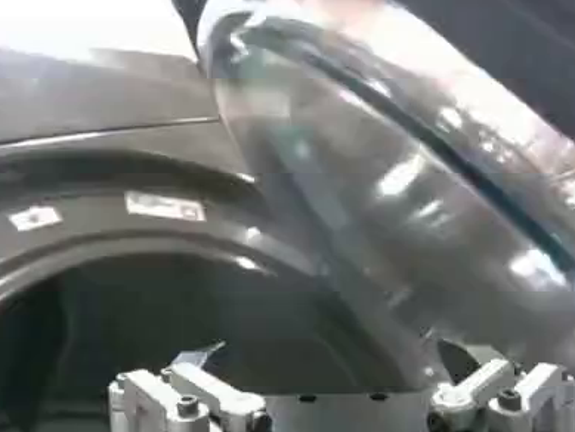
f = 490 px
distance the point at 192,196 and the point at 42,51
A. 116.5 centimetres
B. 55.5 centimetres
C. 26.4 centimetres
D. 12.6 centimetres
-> C. 26.4 centimetres
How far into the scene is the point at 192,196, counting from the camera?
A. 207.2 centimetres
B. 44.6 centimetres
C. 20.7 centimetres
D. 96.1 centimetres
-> B. 44.6 centimetres
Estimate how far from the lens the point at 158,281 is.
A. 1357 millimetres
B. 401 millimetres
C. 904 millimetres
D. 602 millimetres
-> B. 401 millimetres
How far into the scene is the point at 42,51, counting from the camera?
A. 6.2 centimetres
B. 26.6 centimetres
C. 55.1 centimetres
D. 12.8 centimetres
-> C. 55.1 centimetres
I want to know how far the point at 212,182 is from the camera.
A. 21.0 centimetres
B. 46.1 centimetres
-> B. 46.1 centimetres
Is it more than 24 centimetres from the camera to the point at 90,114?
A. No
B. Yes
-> B. Yes
